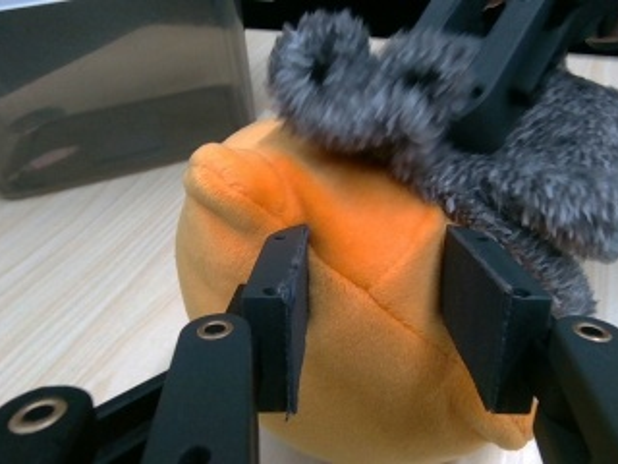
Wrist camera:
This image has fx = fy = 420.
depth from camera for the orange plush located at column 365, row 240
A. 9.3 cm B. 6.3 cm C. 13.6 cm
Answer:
A. 9.3 cm
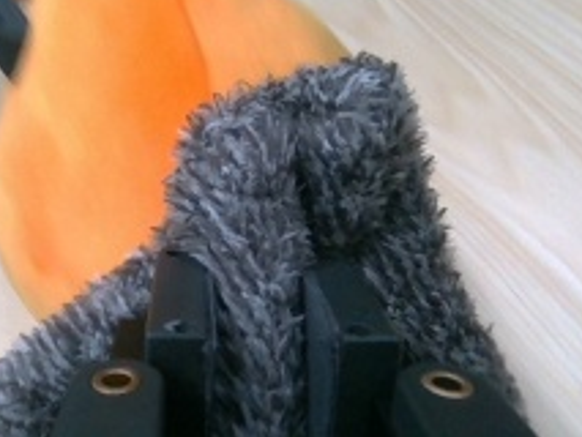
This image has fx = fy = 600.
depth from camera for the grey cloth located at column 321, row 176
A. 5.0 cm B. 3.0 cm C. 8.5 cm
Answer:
C. 8.5 cm
